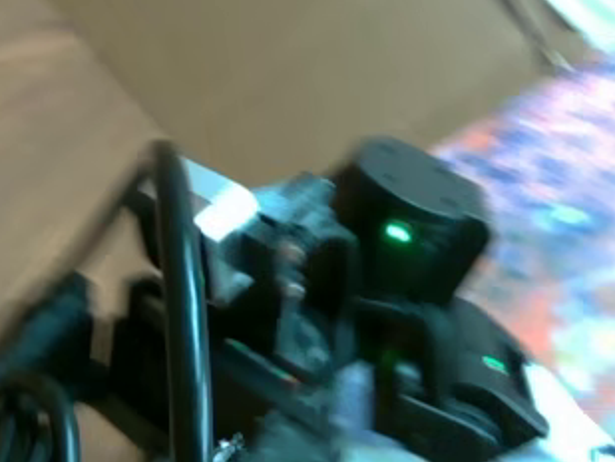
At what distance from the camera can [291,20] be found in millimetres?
817

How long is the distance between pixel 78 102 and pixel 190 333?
0.738 meters

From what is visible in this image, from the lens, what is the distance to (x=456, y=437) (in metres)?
0.304

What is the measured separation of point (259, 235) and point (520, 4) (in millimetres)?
680

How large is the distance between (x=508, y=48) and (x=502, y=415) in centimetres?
60.8

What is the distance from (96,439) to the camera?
51.5cm

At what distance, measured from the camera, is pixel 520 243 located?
0.953 metres

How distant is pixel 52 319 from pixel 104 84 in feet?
2.119

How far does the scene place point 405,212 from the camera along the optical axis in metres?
0.274

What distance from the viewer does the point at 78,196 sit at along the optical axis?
66.5 cm

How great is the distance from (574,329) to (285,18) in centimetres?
61.1

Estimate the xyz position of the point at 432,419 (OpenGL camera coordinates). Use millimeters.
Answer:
(55, -85, -299)

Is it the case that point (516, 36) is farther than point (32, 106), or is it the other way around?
point (516, 36)

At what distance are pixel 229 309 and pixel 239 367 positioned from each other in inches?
0.85

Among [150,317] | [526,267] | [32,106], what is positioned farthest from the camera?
[526,267]

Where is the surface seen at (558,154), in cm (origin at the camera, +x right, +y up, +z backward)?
(31.2, 9.6, -88.8)

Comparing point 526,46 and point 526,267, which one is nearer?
point 526,46

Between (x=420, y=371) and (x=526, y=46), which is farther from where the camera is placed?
(x=526, y=46)

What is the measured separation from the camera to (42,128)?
671mm

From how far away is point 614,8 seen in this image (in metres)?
0.792

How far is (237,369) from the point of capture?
0.231m

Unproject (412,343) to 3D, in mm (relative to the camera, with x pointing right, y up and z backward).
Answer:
(47, -52, -308)

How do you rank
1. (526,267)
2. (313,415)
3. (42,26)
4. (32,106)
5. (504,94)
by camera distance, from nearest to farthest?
(313,415) < (32,106) < (42,26) < (504,94) < (526,267)
